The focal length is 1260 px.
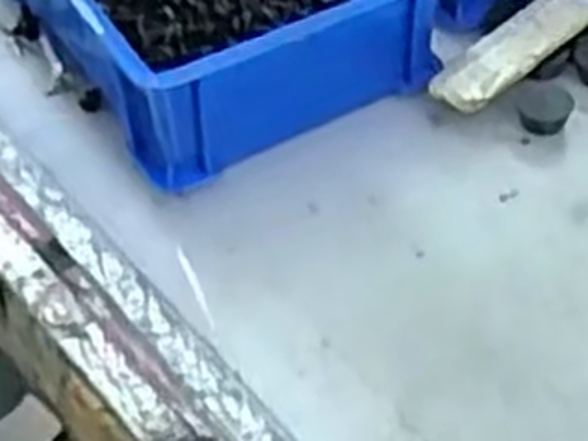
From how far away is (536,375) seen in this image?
0.455 meters

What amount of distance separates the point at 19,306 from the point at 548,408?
200 mm

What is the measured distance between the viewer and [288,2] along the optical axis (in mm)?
533

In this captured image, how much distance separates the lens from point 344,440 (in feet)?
1.450

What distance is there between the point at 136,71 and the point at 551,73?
0.188m

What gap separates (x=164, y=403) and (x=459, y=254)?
4.95 inches

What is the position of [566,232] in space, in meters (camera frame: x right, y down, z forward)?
(0.110, 0.005, 0.503)

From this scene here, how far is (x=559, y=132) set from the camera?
54.0 centimetres

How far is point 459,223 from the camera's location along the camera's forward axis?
1.669 feet

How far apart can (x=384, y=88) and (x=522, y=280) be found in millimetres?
119

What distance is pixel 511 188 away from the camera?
522mm

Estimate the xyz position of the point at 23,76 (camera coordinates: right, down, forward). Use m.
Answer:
(-0.117, -0.064, 0.581)

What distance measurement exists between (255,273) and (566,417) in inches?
5.23

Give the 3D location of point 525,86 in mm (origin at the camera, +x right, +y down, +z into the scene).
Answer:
(101, -59, 545)

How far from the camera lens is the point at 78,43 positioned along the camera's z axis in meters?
0.586

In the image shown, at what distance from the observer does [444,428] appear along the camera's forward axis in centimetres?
44.2

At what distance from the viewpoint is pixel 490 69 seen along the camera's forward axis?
540mm

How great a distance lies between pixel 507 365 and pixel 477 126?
128 millimetres
